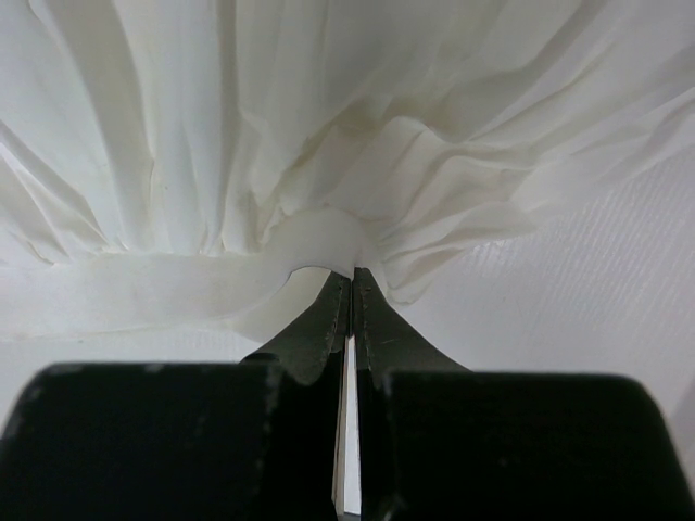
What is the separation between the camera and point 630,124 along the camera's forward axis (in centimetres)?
15.6

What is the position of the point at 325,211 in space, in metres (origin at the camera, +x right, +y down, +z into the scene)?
(-0.011, -0.019, 0.171)

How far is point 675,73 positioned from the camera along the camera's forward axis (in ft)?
0.48

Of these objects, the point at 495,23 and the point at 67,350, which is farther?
the point at 67,350

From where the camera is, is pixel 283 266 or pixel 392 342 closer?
pixel 392 342

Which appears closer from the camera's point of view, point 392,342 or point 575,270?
point 392,342

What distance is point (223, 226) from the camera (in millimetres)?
176

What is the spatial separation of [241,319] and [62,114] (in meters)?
0.11

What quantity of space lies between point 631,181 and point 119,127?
0.675ft

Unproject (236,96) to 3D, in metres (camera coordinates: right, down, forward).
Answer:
(-0.043, -0.058, 0.152)

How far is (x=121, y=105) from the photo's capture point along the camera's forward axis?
0.15m

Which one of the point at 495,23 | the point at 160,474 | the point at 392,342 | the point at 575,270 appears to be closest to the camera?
the point at 160,474

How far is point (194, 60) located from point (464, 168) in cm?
10.6

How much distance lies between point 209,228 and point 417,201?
0.289ft

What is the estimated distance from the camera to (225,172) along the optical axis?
16.3 cm

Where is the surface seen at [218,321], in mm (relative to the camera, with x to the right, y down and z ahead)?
(-66, 32, 204)

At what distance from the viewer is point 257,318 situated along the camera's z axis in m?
0.20

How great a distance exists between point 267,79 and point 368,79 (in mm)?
36

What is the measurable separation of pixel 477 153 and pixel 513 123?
1.6 cm

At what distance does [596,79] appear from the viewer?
0.15 metres

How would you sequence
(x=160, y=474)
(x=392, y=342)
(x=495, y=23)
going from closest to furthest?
1. (x=160, y=474)
2. (x=392, y=342)
3. (x=495, y=23)

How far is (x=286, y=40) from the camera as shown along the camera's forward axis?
14.3 cm

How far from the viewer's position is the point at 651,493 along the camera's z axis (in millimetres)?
32
